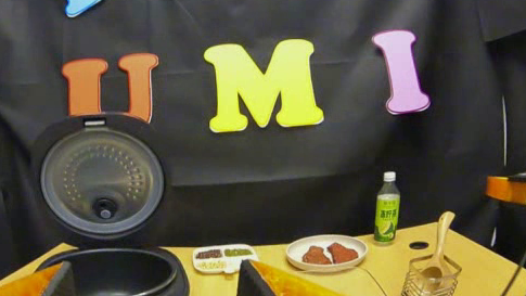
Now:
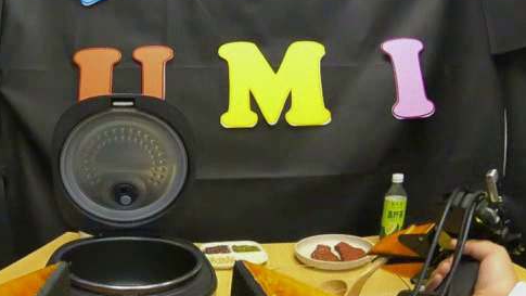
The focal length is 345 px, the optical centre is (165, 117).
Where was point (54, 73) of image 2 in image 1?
[45, 86]
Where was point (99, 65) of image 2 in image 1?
[86, 76]
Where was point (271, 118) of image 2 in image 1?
[262, 120]
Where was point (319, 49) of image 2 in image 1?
[307, 47]
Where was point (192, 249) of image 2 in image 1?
[169, 259]
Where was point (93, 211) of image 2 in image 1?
[76, 225]
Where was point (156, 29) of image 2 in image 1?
[141, 37]
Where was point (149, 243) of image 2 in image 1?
[128, 254]
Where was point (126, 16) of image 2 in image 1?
[111, 25]
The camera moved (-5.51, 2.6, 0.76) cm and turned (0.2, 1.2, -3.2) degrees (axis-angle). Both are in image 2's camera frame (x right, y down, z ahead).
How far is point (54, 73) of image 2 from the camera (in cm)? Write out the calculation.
Same point in image 1: (45, 86)
Lens distortion: too large to triangulate
Estimated depth ≈ 109.4 cm
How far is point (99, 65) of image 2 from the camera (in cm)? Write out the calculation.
Same point in image 1: (86, 76)
Lens distortion: too large to triangulate
Estimated depth ≈ 109.3 cm
